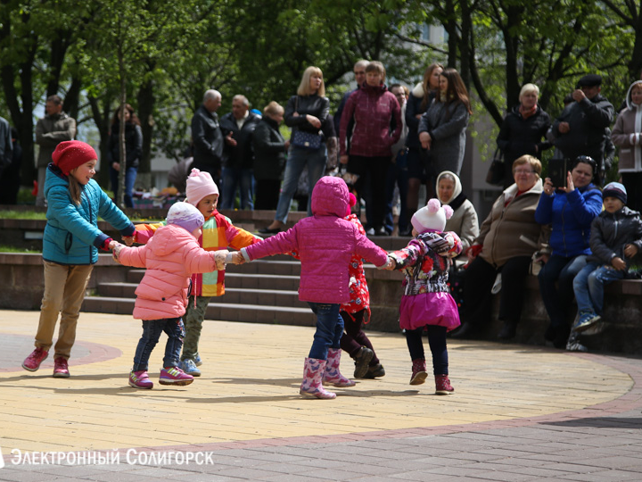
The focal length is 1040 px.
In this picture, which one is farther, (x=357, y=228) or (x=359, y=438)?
(x=357, y=228)

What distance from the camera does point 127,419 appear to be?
629 cm

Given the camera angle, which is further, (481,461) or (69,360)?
(69,360)

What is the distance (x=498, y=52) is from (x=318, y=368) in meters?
28.7

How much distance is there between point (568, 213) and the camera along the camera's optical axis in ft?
36.5

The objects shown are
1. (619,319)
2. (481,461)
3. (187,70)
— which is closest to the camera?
(481,461)

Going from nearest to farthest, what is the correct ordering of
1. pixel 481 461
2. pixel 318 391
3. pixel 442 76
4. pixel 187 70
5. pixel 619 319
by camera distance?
pixel 481 461, pixel 318 391, pixel 619 319, pixel 442 76, pixel 187 70

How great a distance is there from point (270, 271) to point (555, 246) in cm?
472

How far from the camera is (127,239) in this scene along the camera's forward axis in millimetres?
8240

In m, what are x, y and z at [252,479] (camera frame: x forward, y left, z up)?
(4.66, 0.31, -1.07)

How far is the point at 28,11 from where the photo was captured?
2469 centimetres

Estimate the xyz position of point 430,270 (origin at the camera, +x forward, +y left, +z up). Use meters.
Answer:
(7.99, -0.84, -0.22)

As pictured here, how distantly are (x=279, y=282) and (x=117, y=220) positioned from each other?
579 cm

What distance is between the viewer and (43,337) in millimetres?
8290

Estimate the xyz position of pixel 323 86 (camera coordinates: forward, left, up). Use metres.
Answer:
(14.92, -0.03, 2.22)

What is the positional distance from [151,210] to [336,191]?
11619 mm

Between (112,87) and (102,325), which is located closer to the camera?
(102,325)

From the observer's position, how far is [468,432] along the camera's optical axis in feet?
19.9

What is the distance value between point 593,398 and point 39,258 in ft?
29.6

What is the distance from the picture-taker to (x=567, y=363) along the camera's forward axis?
965 cm

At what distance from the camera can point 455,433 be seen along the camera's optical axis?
6.02m

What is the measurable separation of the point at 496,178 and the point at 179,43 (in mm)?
13959

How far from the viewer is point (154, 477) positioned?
4682 mm
